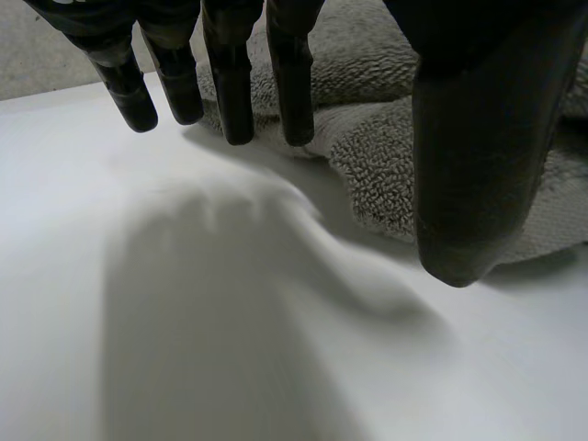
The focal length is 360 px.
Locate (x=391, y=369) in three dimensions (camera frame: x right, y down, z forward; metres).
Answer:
(0.043, 0.065, 0.159)

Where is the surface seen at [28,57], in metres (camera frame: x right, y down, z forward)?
(-0.405, -0.253, 0.543)

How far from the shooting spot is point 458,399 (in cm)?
15.0

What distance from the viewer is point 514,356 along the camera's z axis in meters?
0.166

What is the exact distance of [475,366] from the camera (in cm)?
16.2

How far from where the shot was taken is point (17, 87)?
55.4cm

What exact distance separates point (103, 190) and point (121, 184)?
0.014 meters

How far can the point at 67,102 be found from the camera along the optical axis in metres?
0.475

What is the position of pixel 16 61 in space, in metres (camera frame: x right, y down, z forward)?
(-0.419, -0.245, 0.540)

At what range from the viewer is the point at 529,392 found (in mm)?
153

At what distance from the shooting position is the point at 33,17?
52.6 centimetres

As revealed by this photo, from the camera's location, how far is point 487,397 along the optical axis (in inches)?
5.95

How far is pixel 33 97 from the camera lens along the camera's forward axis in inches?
21.17
